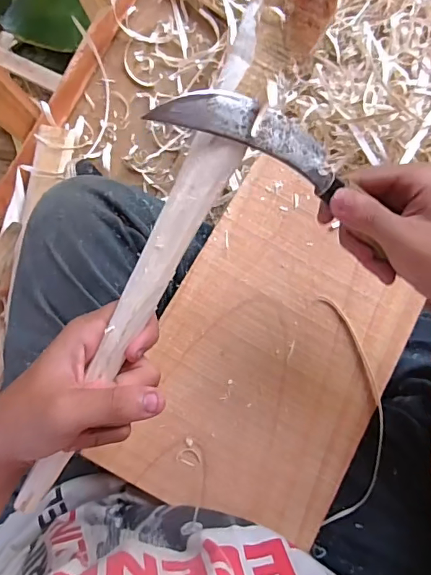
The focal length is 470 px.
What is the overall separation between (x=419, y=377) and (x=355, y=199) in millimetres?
211

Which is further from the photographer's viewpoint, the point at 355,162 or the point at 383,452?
the point at 355,162

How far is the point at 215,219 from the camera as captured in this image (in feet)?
1.423

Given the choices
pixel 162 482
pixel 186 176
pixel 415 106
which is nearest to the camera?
pixel 186 176

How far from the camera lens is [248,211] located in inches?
17.19

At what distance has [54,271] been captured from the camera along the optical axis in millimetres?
409

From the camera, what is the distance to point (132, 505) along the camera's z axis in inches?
15.77

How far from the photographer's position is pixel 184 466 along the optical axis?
0.392 m

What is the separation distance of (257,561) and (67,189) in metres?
0.338

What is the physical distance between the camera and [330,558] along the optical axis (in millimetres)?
410

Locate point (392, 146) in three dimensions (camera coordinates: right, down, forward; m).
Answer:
(0.212, -0.169, 0.565)

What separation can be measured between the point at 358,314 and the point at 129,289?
23.8 centimetres

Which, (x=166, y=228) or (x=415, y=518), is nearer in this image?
(x=166, y=228)

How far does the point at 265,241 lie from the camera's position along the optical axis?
42.9 cm

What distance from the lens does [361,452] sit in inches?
16.09

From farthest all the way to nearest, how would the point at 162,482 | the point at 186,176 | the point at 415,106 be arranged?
the point at 415,106 > the point at 162,482 > the point at 186,176

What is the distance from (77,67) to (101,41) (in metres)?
0.047

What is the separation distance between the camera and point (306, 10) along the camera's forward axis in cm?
25.5

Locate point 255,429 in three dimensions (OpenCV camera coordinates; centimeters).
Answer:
(3.4, 12.1, 40.2)

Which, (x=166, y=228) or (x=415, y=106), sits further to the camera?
(x=415, y=106)

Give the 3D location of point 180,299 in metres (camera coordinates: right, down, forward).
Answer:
(-0.031, 0.010, 0.417)

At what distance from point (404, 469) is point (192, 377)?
0.198m

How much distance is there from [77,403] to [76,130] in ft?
1.505
